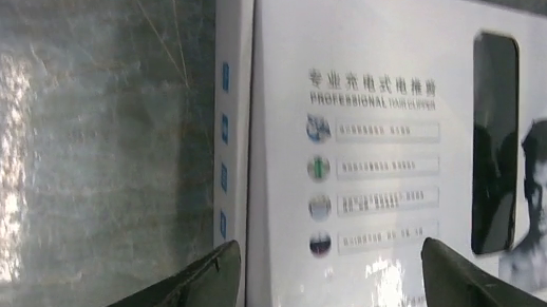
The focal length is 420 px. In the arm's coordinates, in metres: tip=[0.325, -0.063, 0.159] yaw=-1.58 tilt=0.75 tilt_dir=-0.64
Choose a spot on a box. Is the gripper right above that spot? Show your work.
Box: pixel (349, 71)
Where the gripper would land: (268, 200)
Offset right in the image ~ 0.053 m
Offset up in the image ~ 0.060 m
Image right, in the arm's axes = (cos(yaw), sin(yaw)) = (cos(-1.58), sin(-1.58)) = (-0.009, -1.000)
Image up, in the arm's axes = (-sin(yaw), cos(yaw)) = (1.000, -0.009)
Move = offset right * image right + offset up * image up = 0.053 * (-0.009, -1.000) + 0.060 * (1.000, -0.009) = (0.060, -0.054) m
Goal = tip + move = (0.325, -0.063) + (0.060, -0.054) = (0.385, -0.117) m
Length of the move = sqrt(0.060**2 + (-0.054)**2) = 0.081 m
Lined up (within 0.02 m)? 0.081 >= 0.02, so no
